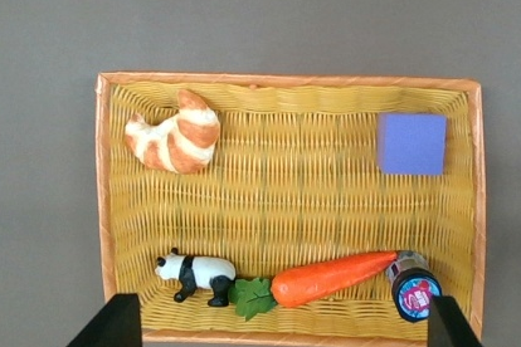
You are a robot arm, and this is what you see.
In the pointing direction, the distance still to close between the jaws and the basket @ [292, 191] is 39.5 cm.
The gripper is lined up with the orange-and-white striped croissant-like toy once it moves 13.4 cm to the left and 2.5 cm up.
Projected onto the approach axis, the distance from the fingertips to the orange-and-white striped croissant-like toy comes to 35.0 cm.
